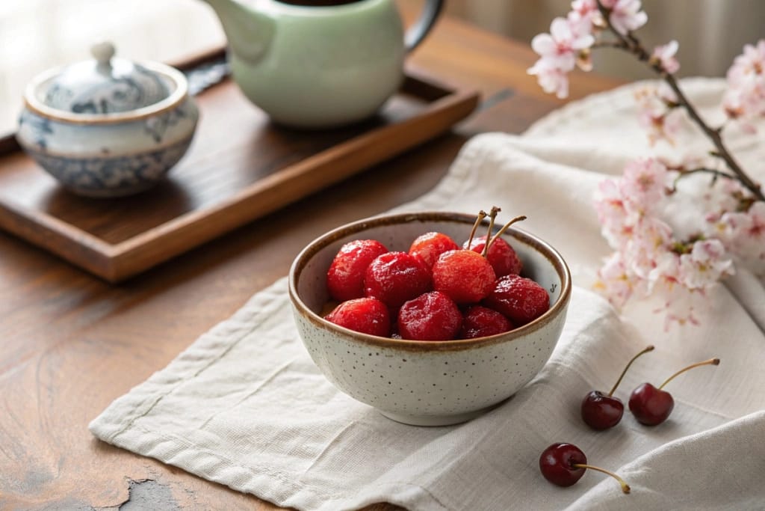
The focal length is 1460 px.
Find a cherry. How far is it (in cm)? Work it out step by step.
Pixel: (465, 272)
Opposite edges: (454, 301), (492, 208)
Span in pixels = √((492 − 454)² + (301 − 208)²) = 100 px
Physical span ≈ 4.8 cm
Depth = focal length × physical span / span in pixels = 1460 × 4.8 / 100 = 70.1 cm
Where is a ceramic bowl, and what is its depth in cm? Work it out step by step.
Pixel: (426, 361)
Opposite edges: (296, 318), (555, 343)
Span in pixels = √((555 − 296)² + (343 − 318)²) = 260 px
Physical span ≈ 12.2 cm
Depth = focal length × physical span / span in pixels = 1460 × 12.2 / 260 = 68.5 cm
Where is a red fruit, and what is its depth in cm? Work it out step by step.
Pixel: (569, 466)
Opposite edges: (539, 457), (629, 485)
Span in pixels = √((629 − 539)² + (485 − 457)²) = 94 px
Physical span ≈ 4.3 cm
Depth = focal length × physical span / span in pixels = 1460 × 4.3 / 94 = 66.8 cm
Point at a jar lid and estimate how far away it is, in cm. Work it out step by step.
Pixel: (105, 85)
Opposite edges: (48, 88), (165, 82)
Span in pixels = √((165 − 48)² + (88 − 82)²) = 117 px
Physical span ≈ 7.2 cm
Depth = focal length × physical span / span in pixels = 1460 × 7.2 / 117 = 89.8 cm
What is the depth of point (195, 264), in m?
0.872
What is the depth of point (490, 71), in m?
1.172
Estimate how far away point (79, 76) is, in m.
0.894
